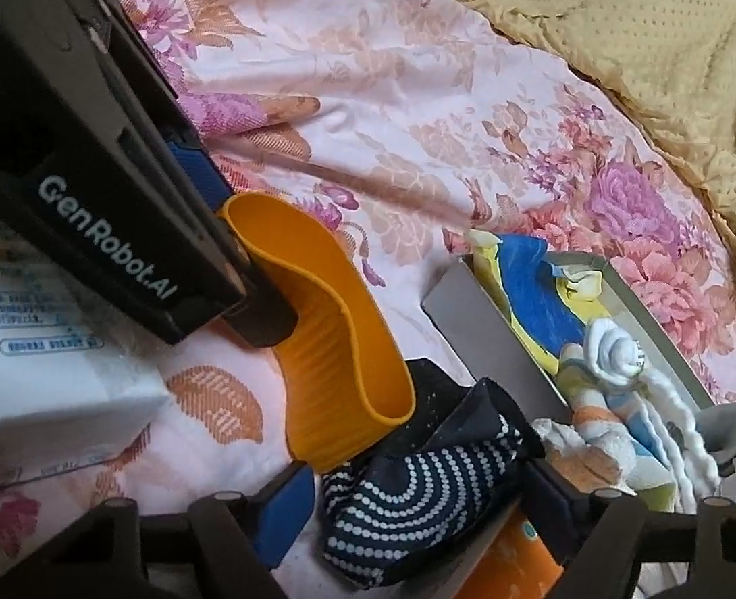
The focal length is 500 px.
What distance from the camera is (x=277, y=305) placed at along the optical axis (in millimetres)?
149

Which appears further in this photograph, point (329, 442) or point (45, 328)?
point (329, 442)

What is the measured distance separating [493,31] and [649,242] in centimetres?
32.2

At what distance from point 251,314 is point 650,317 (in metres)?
0.39

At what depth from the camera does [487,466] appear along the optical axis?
15.4 centimetres

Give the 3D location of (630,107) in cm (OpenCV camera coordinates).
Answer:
(32.3, -25.4, 54.3)

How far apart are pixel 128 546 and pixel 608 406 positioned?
0.20 metres

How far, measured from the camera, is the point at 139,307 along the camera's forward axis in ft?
0.29

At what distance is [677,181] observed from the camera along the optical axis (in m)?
0.53

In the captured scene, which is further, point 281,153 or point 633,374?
point 281,153

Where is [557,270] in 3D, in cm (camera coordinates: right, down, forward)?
(13.2, -2.2, 33.6)

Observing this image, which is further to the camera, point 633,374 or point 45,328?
point 633,374

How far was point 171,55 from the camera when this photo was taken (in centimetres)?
18.7

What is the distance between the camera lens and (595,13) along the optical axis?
0.58 metres

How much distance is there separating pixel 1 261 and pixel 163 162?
0.05m

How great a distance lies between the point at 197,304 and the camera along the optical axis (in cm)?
9.6

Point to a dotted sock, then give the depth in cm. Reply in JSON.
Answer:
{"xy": [411, 505], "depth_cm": 14.3}

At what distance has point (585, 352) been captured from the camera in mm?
208
